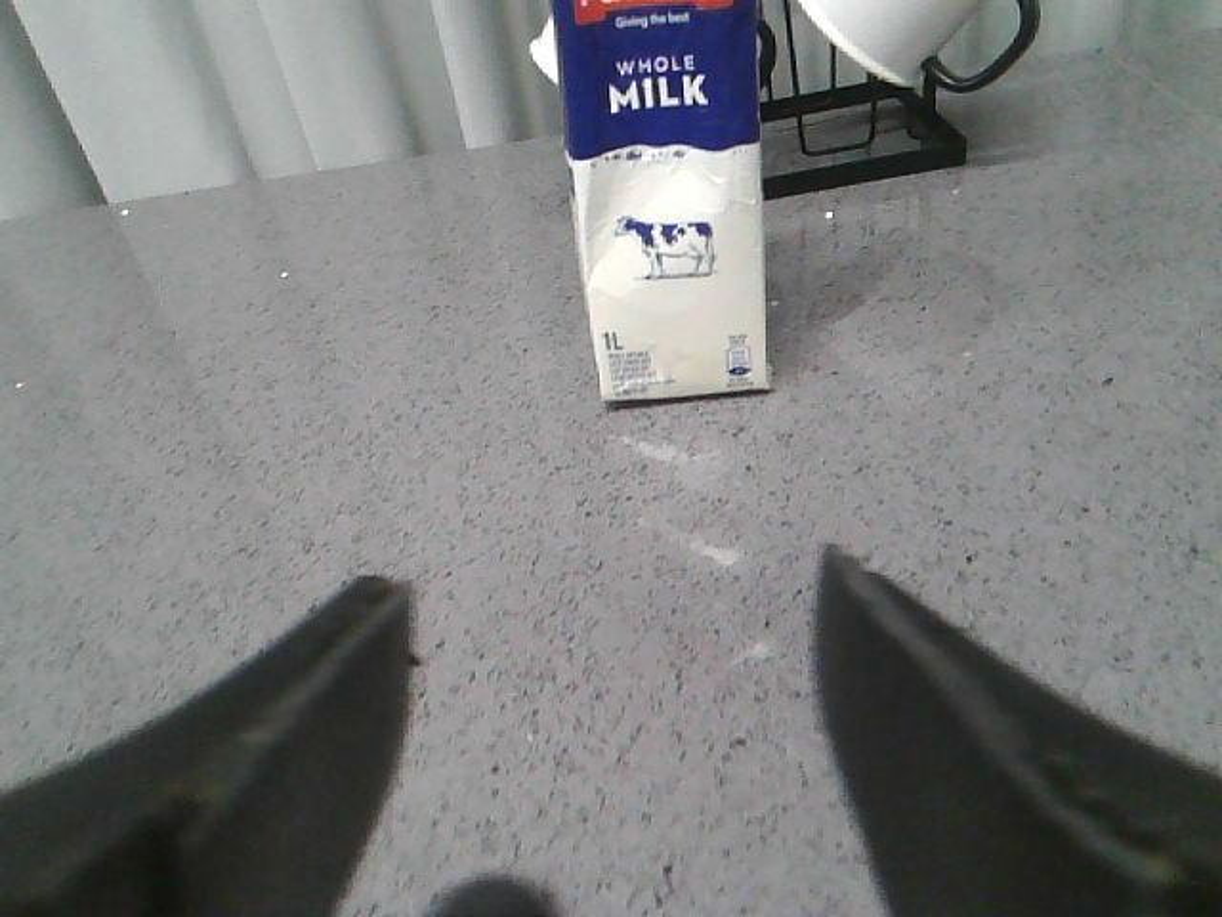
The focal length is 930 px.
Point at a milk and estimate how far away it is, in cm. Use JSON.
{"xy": [659, 75], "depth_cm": 33.1}
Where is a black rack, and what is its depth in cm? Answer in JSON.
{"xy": [923, 144], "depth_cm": 57.5}
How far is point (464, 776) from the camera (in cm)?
27.9
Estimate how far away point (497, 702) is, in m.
0.299
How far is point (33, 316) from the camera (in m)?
0.598
